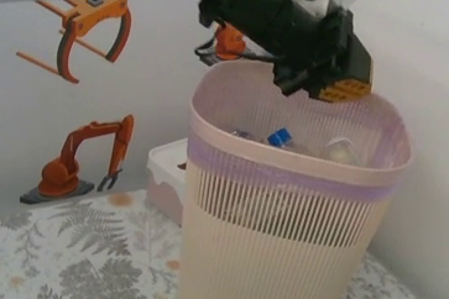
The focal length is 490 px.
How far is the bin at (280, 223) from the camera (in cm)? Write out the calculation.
Real span ≈ 20.6 cm
Edge pixels: (187, 188), (369, 240)
Span in the image = √((369 - 187)² + (240 - 188)²) = 189 px
Depth = focal length × real span / span in the image = 490 × 20.6 / 189 = 53.4 cm
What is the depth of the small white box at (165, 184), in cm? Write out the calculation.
Real span ≈ 11.9 cm
Edge pixels: (164, 214), (168, 144)
Span in the image = √((168 - 164)² + (214 - 144)²) = 70 px
Depth = focal length × real span / span in the image = 490 × 11.9 / 70 = 83.3 cm
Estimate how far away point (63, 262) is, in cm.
67.2
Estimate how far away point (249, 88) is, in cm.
67.6
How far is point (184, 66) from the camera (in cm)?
88.5
